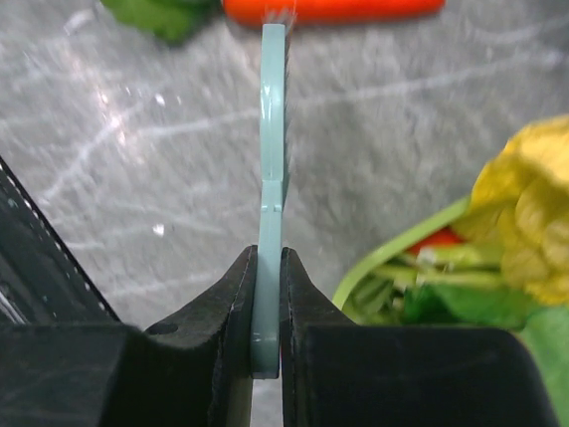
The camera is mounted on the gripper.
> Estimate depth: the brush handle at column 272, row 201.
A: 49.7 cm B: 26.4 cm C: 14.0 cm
C: 14.0 cm
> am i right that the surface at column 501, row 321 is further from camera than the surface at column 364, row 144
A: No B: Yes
A: No
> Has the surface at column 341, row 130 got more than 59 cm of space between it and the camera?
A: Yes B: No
B: No
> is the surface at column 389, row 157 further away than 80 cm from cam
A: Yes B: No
B: No
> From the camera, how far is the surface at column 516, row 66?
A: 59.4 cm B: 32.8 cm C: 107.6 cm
B: 32.8 cm
